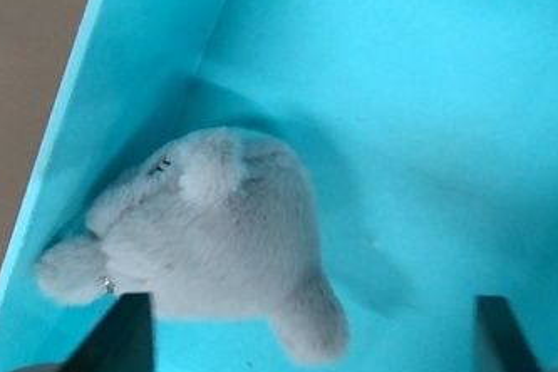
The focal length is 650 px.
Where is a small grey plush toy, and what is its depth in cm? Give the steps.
Pixel: (206, 240)
Edge pixels: (187, 320), (234, 128)
Apparent size = sqrt((234 - 187)**2 + (320 - 128)**2) = 198 px
Physical size ~ 7.9 cm
Depth = focal length * physical size / apparent size = 650 * 7.9 / 198 = 25.9 cm
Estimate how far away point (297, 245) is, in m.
0.25
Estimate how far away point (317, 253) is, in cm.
26.2
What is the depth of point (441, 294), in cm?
31.7
